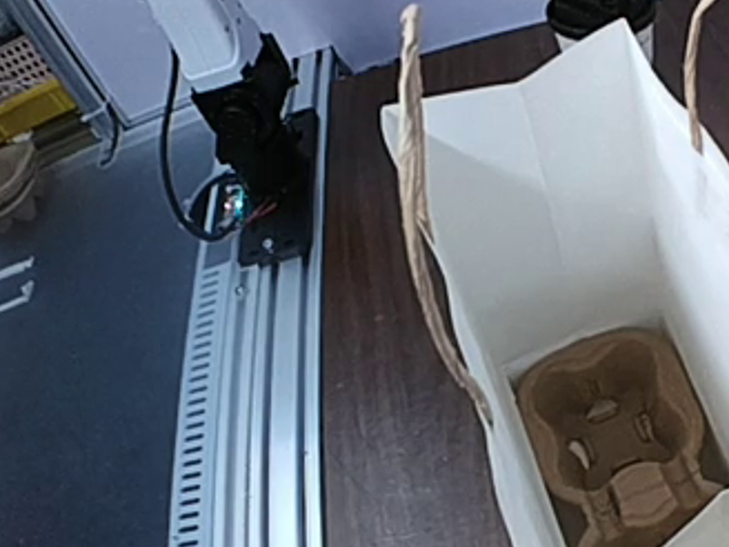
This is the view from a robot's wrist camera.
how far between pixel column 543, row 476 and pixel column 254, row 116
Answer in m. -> approximately 0.38 m
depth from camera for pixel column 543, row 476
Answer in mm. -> approximately 425 mm
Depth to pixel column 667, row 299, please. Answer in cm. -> approximately 40 cm
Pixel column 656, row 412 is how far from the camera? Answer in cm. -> approximately 43 cm
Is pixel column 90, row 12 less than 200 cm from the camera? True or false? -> true
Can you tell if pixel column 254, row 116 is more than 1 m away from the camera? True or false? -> false
